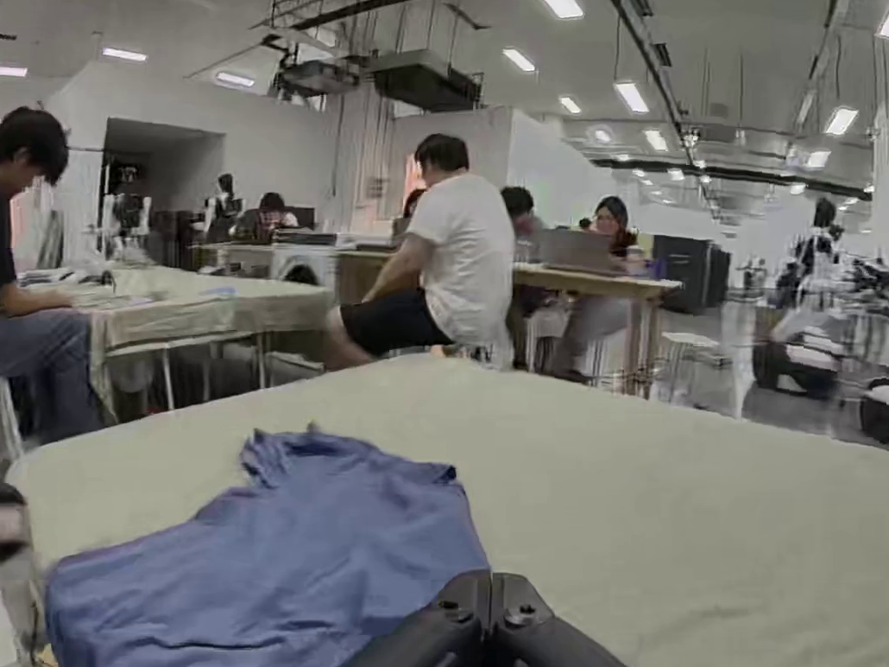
End to end, the shirt seen at column 462, row 218 spans about 0.64 m.
Edge to edge, the shirt seen at column 462, row 218 spans 0.36 m.
